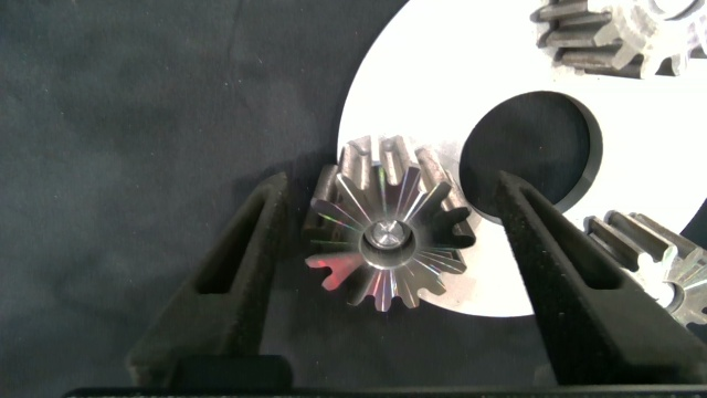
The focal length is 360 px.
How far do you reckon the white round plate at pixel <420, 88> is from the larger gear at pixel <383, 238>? 5 centimeters
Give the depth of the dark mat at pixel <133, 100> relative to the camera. 13 centimeters
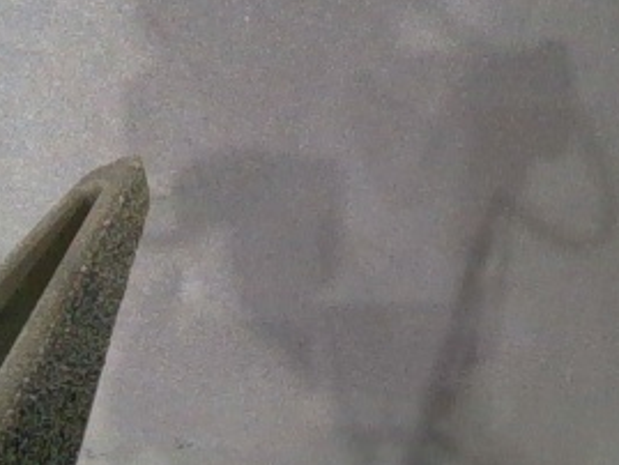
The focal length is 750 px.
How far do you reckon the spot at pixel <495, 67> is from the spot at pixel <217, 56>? 8 centimeters
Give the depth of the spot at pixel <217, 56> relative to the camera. 22 centimeters
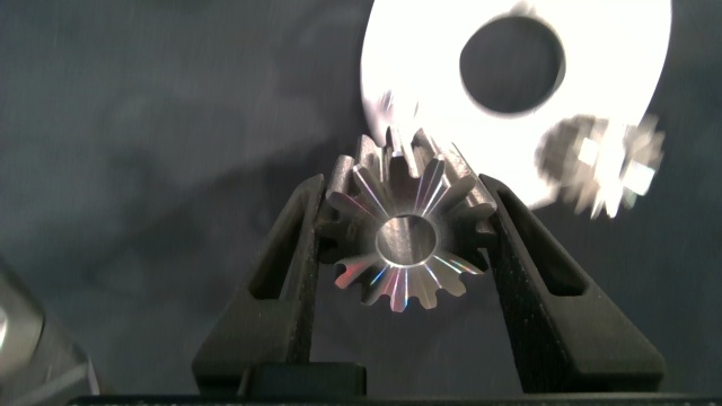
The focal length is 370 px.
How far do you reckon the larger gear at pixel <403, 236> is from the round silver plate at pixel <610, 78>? 15 centimeters
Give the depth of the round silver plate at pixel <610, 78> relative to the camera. 17 centimeters
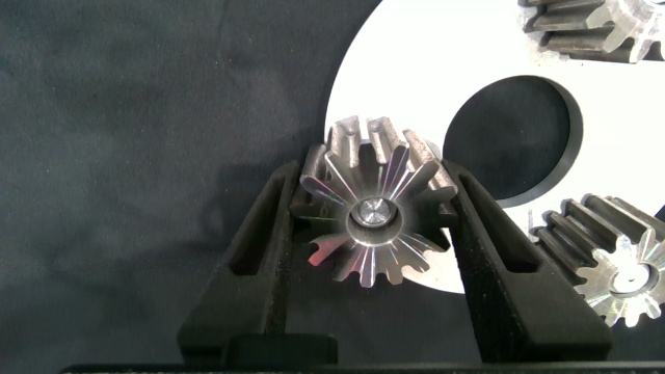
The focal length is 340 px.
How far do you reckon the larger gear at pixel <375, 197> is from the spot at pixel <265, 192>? 3 centimeters
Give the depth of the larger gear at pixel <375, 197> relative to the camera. 10 centimeters
